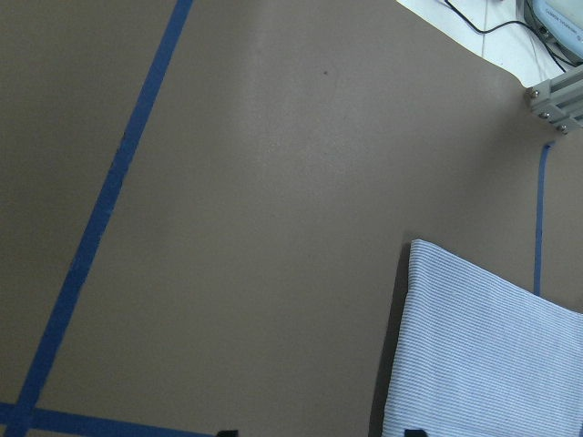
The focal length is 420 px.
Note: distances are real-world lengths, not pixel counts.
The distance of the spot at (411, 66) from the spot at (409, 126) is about 62 mm.
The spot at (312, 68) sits 344 mm from the camera.
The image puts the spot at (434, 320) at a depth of 350 mm.
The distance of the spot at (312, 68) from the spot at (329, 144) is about 64 mm.
